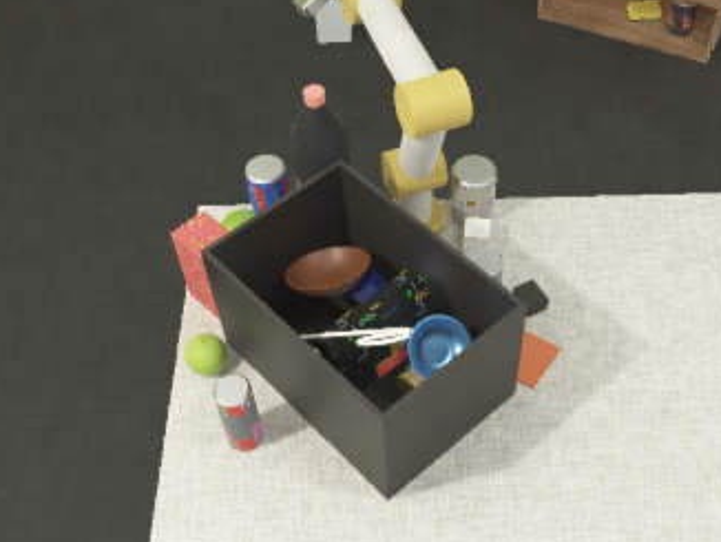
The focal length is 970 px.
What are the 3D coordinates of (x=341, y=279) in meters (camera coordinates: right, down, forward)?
(-0.028, 0.014, 1.479)

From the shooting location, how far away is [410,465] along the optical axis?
133.0 centimetres

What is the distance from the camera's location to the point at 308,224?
1499 mm

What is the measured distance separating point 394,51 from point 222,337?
51.3cm

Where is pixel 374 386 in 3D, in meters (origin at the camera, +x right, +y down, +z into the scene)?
(0.022, 0.175, 1.472)

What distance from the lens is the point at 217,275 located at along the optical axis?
1373 millimetres

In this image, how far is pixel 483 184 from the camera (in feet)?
5.19

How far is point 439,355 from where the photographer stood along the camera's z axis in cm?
138.2

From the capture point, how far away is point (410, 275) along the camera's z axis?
4.572ft

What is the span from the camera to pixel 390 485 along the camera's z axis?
1323mm

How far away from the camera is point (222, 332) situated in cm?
155.5

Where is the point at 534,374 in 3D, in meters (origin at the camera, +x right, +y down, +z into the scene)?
(0.264, 0.158, 1.464)

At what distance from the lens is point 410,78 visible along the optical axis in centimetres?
139.2
